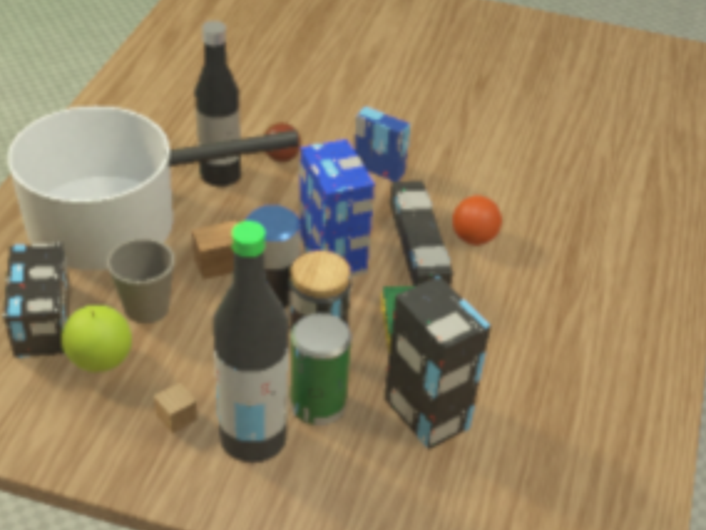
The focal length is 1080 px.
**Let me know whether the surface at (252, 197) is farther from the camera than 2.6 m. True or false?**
false

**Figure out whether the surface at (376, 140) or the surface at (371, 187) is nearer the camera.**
It's the surface at (371, 187).

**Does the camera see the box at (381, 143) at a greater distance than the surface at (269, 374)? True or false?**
true

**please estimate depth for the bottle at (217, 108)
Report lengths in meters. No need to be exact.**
It's about 1.4 m away.

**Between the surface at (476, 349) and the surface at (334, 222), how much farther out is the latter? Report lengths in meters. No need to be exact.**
0.2 m, approximately.

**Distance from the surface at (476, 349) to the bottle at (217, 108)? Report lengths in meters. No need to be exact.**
I'd say 0.5 m.

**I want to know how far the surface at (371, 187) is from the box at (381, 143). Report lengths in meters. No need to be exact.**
roughly 0.2 m

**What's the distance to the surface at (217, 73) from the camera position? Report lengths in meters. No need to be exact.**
It's about 1.4 m away.

